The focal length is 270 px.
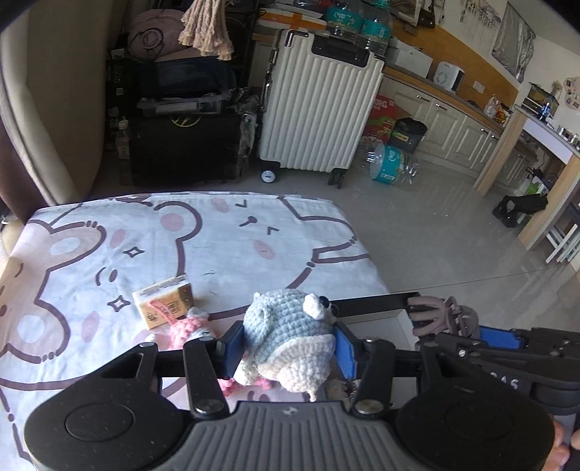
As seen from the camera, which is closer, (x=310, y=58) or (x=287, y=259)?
(x=287, y=259)

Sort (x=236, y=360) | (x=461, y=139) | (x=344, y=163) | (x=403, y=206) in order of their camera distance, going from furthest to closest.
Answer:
(x=461, y=139) → (x=403, y=206) → (x=344, y=163) → (x=236, y=360)

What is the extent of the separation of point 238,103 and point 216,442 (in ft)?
3.253

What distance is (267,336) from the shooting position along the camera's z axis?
12.8 centimetres

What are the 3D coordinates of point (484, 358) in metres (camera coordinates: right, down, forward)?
(0.126, 0.060, 0.133)

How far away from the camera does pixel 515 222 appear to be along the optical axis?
4.403 ft

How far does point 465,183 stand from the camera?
5.201ft

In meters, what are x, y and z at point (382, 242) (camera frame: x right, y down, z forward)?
(0.305, -0.074, 0.852)

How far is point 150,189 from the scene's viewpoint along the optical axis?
747 millimetres

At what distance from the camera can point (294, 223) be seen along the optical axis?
53.2 centimetres

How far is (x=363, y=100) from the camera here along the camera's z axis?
2.492ft

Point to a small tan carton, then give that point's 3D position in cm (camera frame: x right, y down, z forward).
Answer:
(163, 301), at (-15.3, 4.4, 30.4)

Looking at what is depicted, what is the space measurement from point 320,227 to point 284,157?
1.536 feet

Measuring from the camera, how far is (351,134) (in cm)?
85.8

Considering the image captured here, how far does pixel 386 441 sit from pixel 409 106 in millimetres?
1697

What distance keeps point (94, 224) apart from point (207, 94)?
563mm

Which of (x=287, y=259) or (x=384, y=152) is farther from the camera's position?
(x=384, y=152)

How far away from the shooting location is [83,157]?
53.9 centimetres
